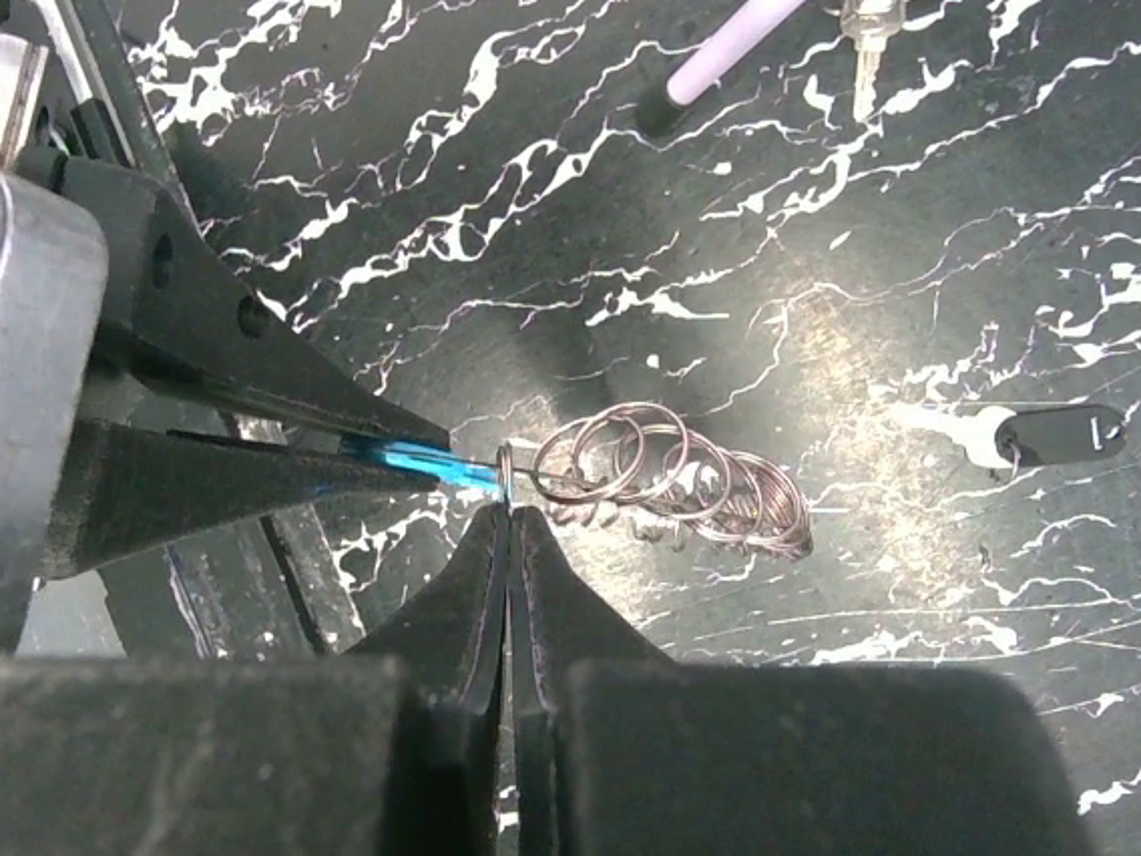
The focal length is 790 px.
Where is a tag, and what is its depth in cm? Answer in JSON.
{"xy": [1073, 433], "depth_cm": 32.1}
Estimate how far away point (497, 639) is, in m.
0.085
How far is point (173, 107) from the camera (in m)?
0.421
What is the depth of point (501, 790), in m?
0.070
